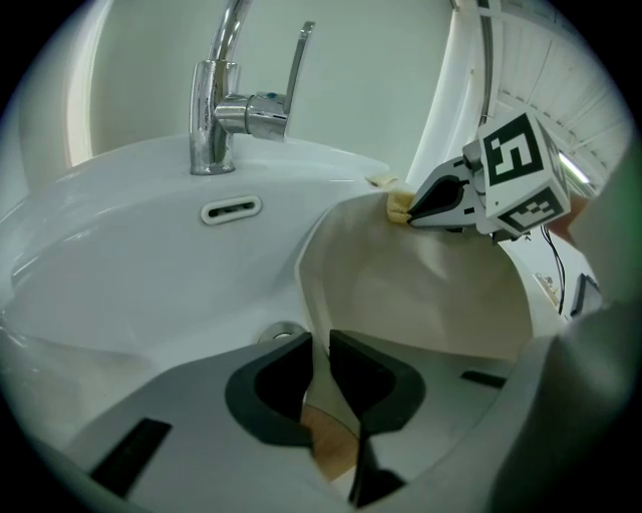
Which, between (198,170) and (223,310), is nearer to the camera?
(198,170)

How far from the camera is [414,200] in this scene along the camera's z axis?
199 mm

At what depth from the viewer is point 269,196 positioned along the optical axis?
0.139 m

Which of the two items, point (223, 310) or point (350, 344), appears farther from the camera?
point (223, 310)

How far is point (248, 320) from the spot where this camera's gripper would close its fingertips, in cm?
10.9

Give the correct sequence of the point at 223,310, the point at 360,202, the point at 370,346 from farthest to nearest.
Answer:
the point at 360,202
the point at 223,310
the point at 370,346

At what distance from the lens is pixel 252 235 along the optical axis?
0.141 m

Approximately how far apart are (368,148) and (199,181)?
662 mm

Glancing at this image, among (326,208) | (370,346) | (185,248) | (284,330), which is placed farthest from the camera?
(326,208)

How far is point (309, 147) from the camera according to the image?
234 mm

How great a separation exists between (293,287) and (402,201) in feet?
0.690

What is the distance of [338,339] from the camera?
91 mm

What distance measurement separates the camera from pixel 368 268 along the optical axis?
0.794ft

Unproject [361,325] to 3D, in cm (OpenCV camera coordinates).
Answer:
(5.1, 8.6, 18.0)

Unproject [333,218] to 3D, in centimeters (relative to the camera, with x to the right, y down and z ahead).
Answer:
(1.7, -5.3, 20.5)

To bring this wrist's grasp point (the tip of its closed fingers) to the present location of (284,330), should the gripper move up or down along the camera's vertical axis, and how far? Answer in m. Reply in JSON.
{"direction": "down", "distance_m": 0.036}

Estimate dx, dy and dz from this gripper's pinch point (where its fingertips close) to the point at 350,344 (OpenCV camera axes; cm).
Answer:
(0.9, -0.3, -3.0)

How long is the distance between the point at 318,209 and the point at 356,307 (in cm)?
13.9

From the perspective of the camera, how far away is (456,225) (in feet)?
0.457

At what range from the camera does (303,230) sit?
0.603ft

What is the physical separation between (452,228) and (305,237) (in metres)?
0.187

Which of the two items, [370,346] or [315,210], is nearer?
[370,346]

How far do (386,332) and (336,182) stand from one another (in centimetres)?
20.6

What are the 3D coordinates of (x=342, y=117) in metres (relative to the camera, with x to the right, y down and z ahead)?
(0.067, -0.445, 0.378)

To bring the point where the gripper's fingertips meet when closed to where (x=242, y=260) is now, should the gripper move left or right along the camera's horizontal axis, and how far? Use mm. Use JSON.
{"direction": "left", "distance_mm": 87}

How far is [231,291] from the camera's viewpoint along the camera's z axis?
0.471ft

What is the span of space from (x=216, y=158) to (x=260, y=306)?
16.9 cm
